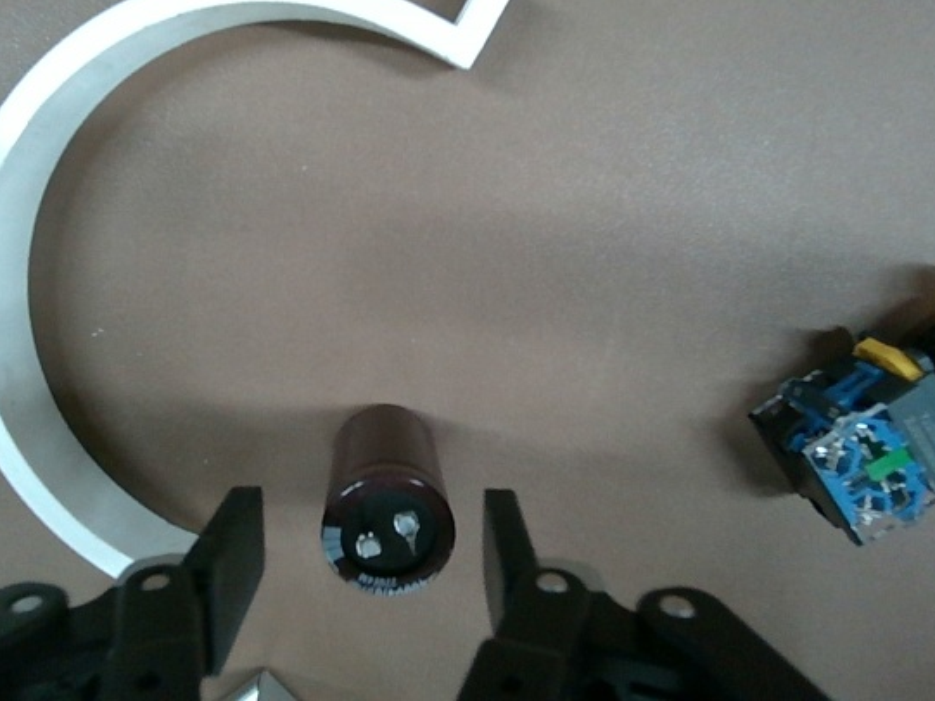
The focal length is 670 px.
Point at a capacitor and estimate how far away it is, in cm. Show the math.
Location: (386, 511)
Edges: (327, 499), (446, 499)
Size in the image = 446 - 327 = 119 px
Physical size ~ 2.6 cm
Depth = focal length * physical size / size in the image = 670 * 2.6 / 119 = 14.6 cm
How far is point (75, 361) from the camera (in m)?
0.181
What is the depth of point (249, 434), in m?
0.187
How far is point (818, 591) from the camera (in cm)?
20.7
